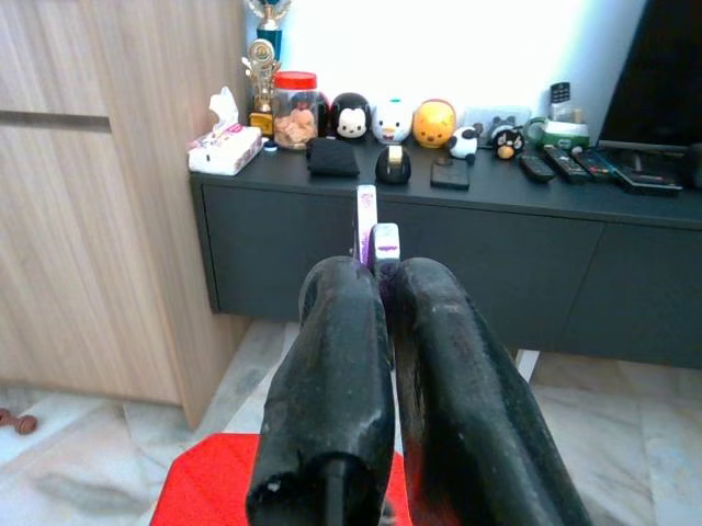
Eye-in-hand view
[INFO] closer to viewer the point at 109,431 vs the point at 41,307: point at 41,307
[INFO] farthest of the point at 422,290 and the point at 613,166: point at 613,166
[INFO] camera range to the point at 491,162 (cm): 94.5
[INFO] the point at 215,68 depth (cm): 88.8
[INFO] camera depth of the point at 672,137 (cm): 90.2
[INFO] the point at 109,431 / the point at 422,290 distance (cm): 108.8
